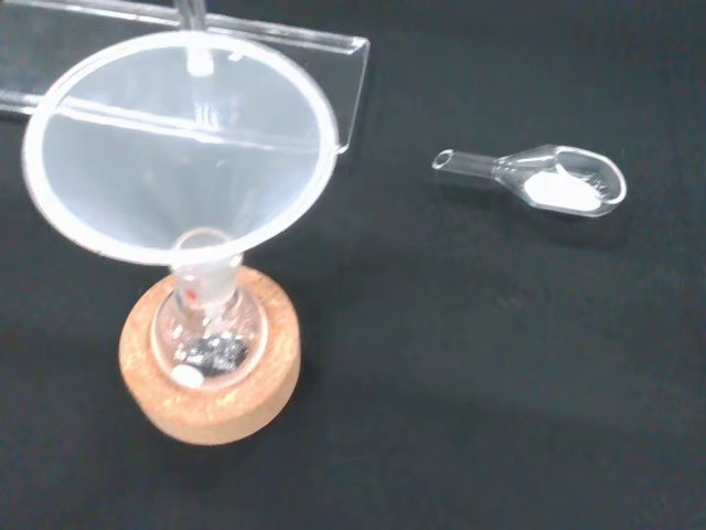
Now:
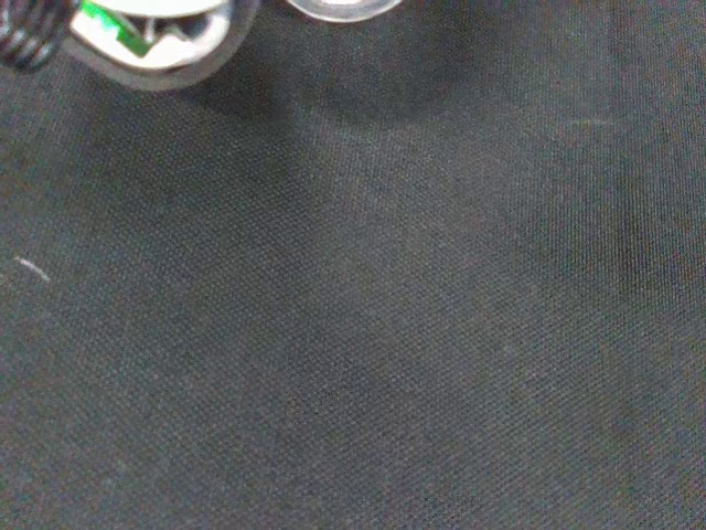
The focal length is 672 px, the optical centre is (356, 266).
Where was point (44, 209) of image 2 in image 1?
[513, 284]
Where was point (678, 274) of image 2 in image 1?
out of view
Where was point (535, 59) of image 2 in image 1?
[661, 225]
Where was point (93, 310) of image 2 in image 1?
[534, 312]
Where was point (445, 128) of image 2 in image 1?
[632, 252]
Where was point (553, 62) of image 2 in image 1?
[668, 226]
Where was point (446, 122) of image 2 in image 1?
[632, 250]
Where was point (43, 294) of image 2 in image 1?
[520, 308]
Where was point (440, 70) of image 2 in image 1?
[627, 232]
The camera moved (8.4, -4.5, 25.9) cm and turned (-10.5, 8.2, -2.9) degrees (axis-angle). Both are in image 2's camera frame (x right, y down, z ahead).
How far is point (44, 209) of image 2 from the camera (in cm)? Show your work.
Same point in image 1: (513, 284)
Lens distortion: small
Corrected for the turn = (513, 284) rotated by (10.5, -8.2, 2.9) degrees = (417, 166)
Disparity in x = 417 - 44 = 373 px
Pixels from centre = 417 - 356 = 61 px
Depth = (focal length · move right - pixels from centre · move ahead) / disparity = (672 · 8.4 - 61 · 25.9) / 373 = (5644.8 - 1579.9) / 373 = 4064.9 / 373 = 10.9 cm
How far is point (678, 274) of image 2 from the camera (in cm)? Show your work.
Same point in image 1: out of view, so can't triangulate
Depth ≈ 13.0 cm
